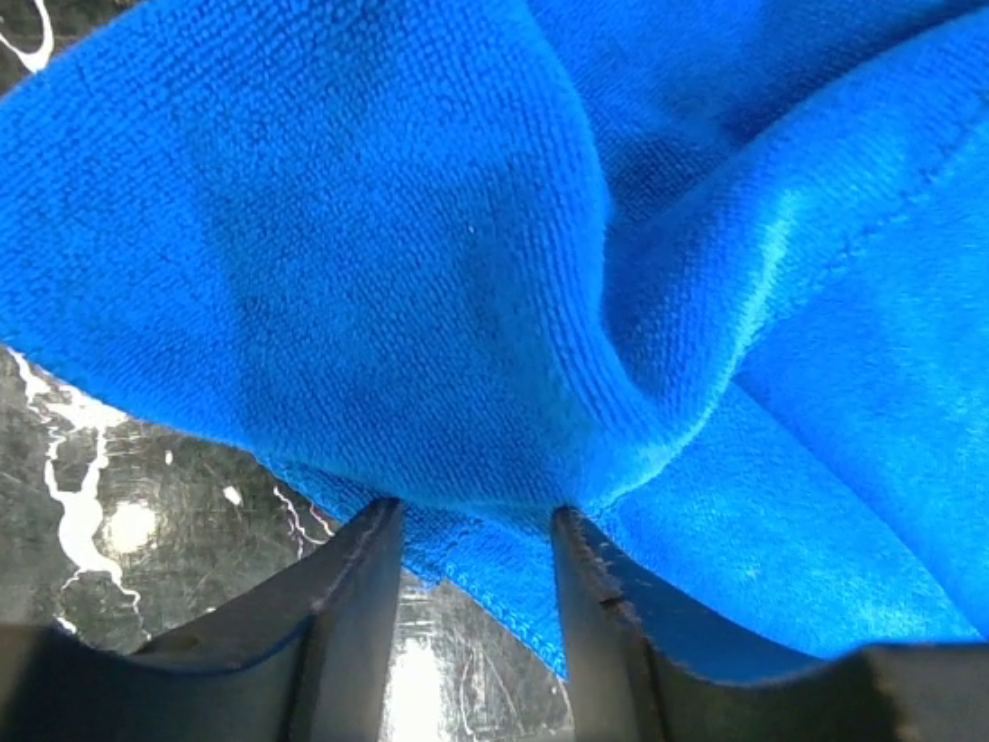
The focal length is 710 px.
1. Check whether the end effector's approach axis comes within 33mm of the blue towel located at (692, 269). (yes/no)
no
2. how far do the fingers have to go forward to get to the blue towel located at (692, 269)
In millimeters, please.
21mm
